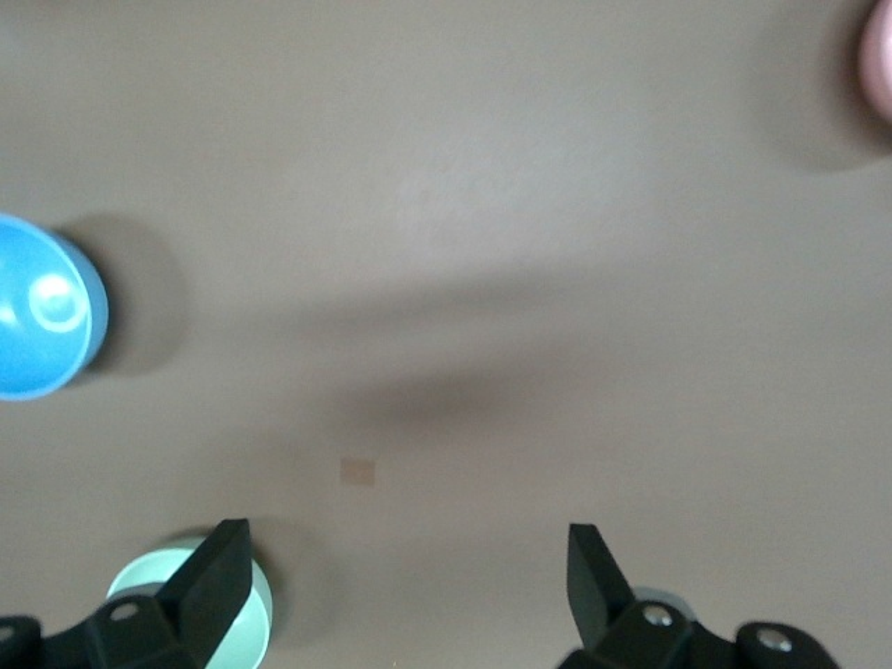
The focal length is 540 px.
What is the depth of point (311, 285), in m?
0.44
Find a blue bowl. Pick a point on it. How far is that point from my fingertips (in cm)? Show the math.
Where the fingertips would meet: pixel (413, 533), depth ≈ 16.4 cm
Blue bowl: pixel (53, 300), depth ≈ 43.9 cm
Forward = object depth - fingertip depth = 43.9 - 16.4 = 27.5 cm
Right of the fingertips ≈ -31.5 cm
Down from the fingertips ≈ -9.0 cm
Distance = √(forward² + right² + down²) = √(27.5² + (-31.5)² + (-9.0)²) = 42.8 cm
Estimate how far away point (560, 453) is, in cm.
45.9
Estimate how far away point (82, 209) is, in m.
0.43
